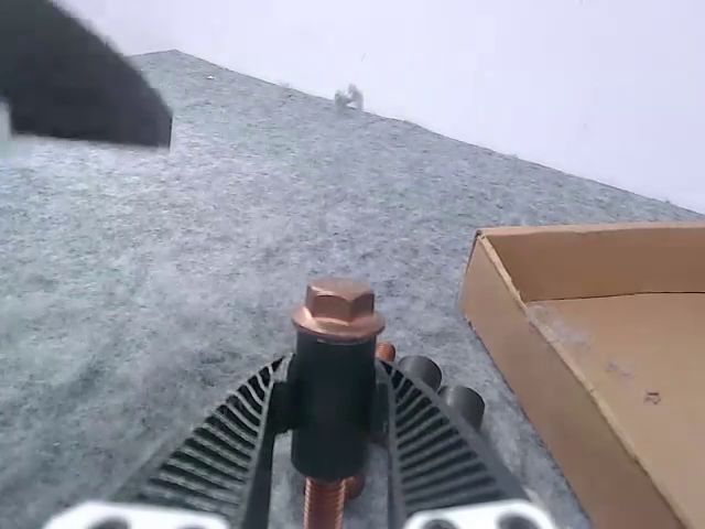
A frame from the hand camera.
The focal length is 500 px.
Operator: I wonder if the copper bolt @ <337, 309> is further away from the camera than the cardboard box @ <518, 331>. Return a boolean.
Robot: False
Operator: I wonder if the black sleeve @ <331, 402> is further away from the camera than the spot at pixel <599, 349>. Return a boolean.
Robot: False
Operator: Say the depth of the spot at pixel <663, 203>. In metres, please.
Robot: It's about 0.391 m away.
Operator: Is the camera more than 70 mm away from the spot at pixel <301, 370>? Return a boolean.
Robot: True
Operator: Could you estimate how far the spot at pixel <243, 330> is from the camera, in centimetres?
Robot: It's 21.9 cm away.
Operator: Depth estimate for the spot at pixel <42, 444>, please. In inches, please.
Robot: 6.5 in, roughly.
